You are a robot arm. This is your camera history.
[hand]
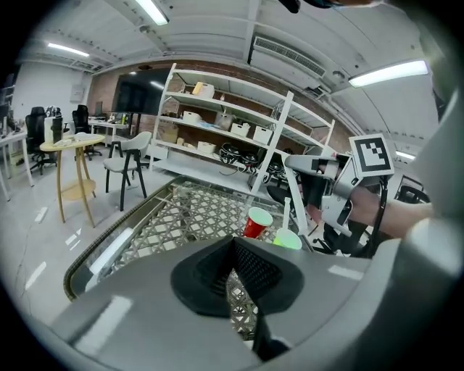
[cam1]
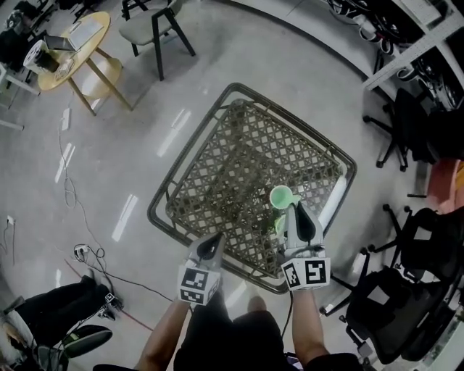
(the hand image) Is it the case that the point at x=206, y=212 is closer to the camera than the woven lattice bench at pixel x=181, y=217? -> Nope
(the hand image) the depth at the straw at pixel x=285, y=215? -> 27.1 centimeters
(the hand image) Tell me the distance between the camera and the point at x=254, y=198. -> 60.3 centimeters
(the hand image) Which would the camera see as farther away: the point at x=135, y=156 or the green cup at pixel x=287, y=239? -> The point at x=135, y=156
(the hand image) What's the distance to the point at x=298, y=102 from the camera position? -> 187.3 centimeters
